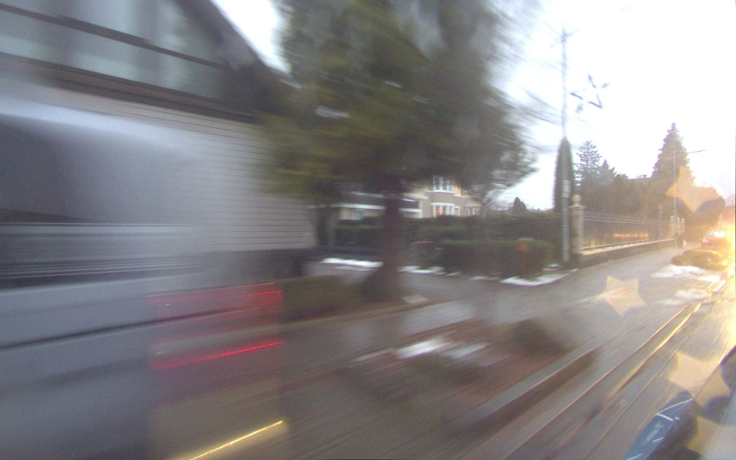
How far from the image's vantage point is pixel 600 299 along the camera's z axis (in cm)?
774

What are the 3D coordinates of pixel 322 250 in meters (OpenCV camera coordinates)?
(-2.14, 1.25, 20.19)

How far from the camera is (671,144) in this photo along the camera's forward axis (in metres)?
53.4

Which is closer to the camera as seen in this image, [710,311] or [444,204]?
[710,311]

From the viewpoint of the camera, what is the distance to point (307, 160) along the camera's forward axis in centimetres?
538

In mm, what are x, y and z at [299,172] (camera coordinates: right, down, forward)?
(-950, -774, 5725)

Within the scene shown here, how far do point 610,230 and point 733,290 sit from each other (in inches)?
318

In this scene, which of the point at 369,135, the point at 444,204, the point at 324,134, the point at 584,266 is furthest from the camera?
the point at 444,204

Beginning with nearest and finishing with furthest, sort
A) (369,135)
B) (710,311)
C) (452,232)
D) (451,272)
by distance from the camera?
(369,135), (710,311), (451,272), (452,232)

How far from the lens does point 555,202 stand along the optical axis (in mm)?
16976

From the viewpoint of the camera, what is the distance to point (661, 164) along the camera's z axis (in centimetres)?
5408

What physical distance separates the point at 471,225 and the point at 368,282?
1037cm

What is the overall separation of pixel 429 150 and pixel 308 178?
69.9 inches

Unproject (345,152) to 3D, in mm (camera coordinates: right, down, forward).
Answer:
(-237, -981, 5317)

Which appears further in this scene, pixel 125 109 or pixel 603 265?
pixel 603 265

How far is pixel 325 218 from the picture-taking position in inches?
801

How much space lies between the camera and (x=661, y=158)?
54426 millimetres

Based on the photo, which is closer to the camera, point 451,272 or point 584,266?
point 451,272

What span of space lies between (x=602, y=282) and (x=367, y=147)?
28.1 feet

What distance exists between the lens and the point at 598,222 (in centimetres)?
1565

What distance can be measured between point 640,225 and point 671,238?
41.1 feet

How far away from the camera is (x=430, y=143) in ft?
19.1

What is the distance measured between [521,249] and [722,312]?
4.10m
